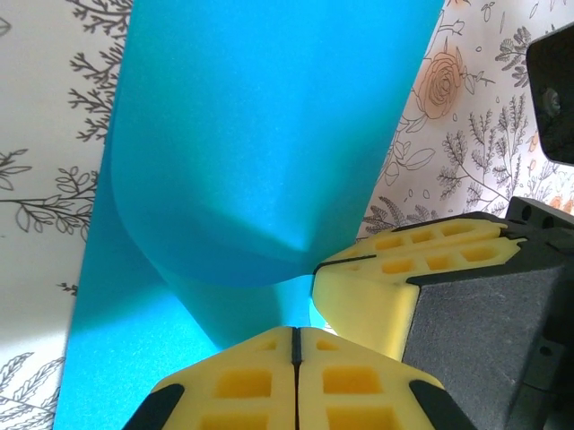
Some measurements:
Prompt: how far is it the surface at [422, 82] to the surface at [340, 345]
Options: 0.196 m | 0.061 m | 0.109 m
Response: 0.109 m

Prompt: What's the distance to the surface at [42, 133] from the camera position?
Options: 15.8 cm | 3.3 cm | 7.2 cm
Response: 7.2 cm

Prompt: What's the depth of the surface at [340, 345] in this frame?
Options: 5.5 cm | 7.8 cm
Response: 7.8 cm

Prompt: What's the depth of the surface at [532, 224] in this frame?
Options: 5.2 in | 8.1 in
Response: 5.2 in

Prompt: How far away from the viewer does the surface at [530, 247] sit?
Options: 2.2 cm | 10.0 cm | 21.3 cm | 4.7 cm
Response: 10.0 cm

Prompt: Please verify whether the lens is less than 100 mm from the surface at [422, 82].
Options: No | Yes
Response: No

